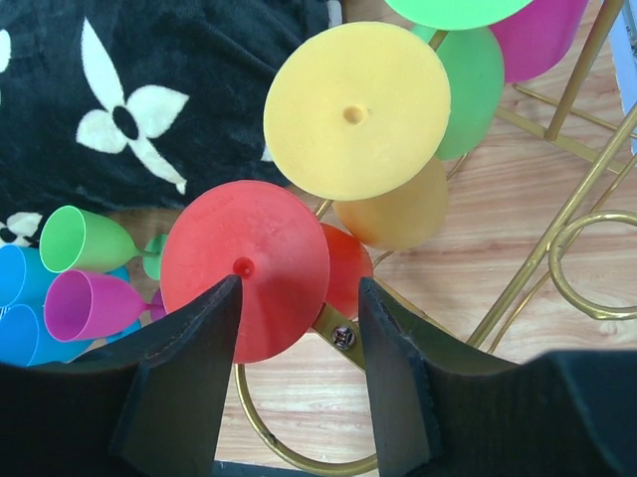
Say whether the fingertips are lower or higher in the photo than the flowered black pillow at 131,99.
lower

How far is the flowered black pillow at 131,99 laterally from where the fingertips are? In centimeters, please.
18.1 left

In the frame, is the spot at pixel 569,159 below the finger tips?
no

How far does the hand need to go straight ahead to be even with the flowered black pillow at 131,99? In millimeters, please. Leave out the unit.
278

